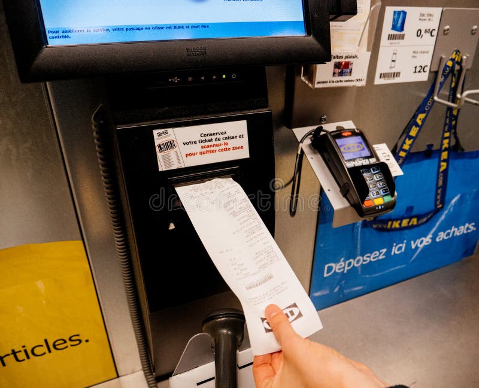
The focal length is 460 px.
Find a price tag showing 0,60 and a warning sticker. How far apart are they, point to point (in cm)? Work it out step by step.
Price tag showing 0,60: pixel (407, 44), depth ≈ 83.0 cm
Warning sticker: pixel (201, 145), depth ≈ 56.1 cm
Difference across the image ≈ 41.2 cm
Depth difference = 83.0 - 56.1 = 26.9 cm
Straight-line distance = √(difference across the image² + depth difference²) = √(41.2² + 26.9²) = 49.2 cm
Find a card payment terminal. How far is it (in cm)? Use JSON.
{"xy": [357, 170], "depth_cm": 65.4}
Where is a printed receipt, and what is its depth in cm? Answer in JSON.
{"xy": [248, 260], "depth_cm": 54.5}
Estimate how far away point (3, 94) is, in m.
0.601
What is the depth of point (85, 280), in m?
0.740
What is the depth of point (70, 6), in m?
0.478
